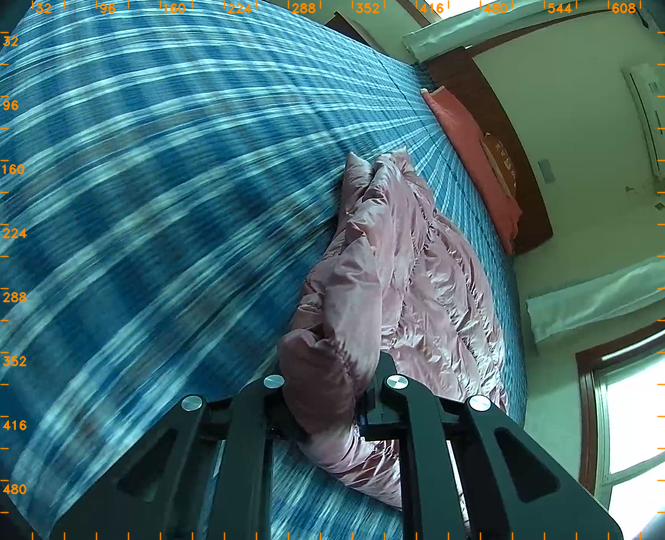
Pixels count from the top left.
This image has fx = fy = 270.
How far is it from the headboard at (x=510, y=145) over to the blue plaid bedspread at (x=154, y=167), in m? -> The distance separating the headboard at (x=510, y=145) and the blue plaid bedspread at (x=154, y=167) is roughly 1.945 m.
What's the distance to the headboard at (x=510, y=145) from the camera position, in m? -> The distance between the lens and the headboard at (x=510, y=145) is 1.345 m.
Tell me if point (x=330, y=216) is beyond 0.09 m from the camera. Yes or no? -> Yes.
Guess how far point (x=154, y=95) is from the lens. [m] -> The range from the camera to point (x=154, y=95) is 0.116 m.
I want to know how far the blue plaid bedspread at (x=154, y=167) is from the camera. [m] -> Seen from the camera, the blue plaid bedspread at (x=154, y=167) lies at a depth of 0.114 m.
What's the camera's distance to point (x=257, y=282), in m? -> The depth at point (x=257, y=282) is 0.149 m.
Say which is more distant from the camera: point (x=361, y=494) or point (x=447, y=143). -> Depth comparison of point (x=361, y=494) and point (x=447, y=143): the farther is point (x=447, y=143).
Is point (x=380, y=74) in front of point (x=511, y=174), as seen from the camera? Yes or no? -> Yes.
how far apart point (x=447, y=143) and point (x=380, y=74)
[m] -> The estimated distance from point (x=380, y=74) to point (x=447, y=143) is 0.542 m.
